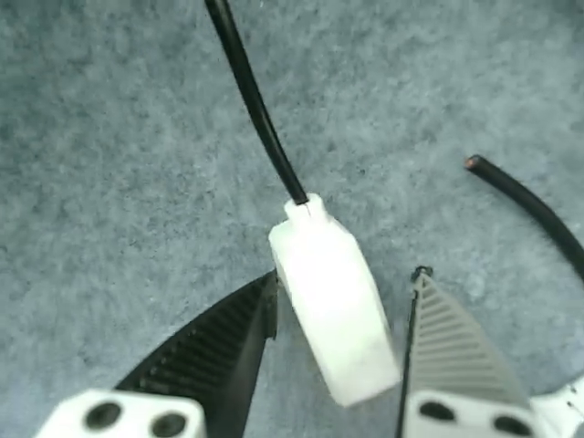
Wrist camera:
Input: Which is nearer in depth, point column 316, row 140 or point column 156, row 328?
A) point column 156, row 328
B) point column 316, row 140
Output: B
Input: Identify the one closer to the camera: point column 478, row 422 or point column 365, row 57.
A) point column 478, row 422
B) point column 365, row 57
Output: A
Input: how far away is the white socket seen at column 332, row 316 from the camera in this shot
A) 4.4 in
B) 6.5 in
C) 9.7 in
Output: A
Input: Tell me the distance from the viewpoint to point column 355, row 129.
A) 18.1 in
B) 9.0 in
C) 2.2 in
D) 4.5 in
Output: D
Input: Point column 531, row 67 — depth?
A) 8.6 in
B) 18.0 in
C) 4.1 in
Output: C
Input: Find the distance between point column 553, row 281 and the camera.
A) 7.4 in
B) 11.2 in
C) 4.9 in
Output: C
